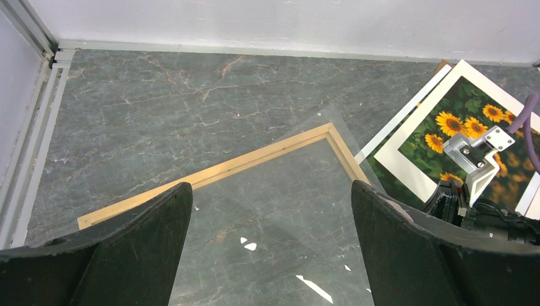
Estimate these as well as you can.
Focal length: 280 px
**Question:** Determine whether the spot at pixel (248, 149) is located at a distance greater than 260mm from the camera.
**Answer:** Yes.

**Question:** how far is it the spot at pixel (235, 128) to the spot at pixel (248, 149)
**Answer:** 4.7cm.

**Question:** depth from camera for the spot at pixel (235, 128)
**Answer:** 49.9cm.

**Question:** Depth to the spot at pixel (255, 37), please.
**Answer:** 58.0cm.

